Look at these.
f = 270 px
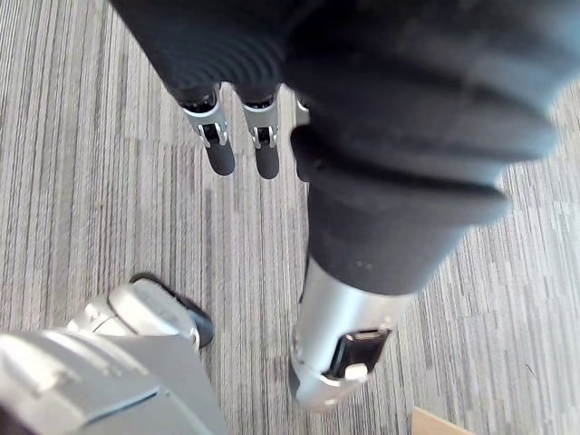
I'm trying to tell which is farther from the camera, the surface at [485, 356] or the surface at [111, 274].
the surface at [485, 356]
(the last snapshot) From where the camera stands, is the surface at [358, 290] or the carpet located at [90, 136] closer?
the surface at [358, 290]
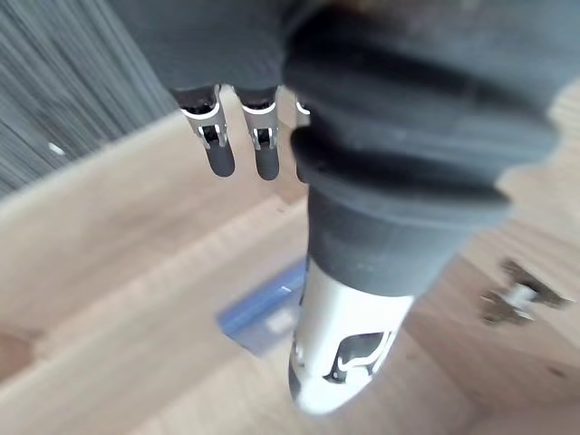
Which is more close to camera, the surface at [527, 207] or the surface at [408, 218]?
the surface at [408, 218]
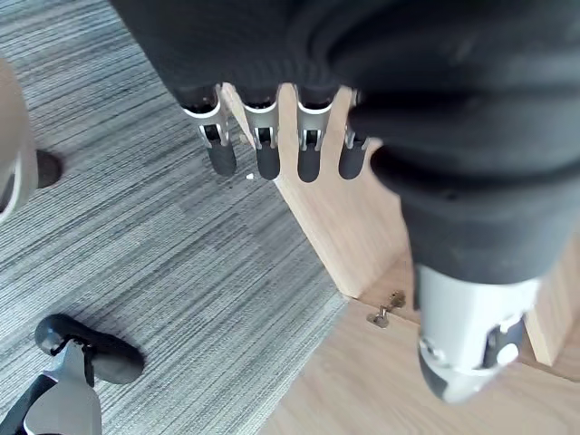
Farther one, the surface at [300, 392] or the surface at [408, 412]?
the surface at [300, 392]
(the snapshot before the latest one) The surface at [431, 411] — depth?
0.428m
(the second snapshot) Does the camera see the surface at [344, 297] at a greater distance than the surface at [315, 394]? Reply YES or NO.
NO
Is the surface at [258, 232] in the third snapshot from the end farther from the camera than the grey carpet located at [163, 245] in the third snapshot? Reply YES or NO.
YES
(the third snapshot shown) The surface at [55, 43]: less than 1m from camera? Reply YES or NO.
YES
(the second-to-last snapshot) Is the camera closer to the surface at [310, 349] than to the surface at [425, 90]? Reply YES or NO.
NO
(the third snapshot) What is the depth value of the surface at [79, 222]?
0.485m
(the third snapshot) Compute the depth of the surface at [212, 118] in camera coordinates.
0.114m
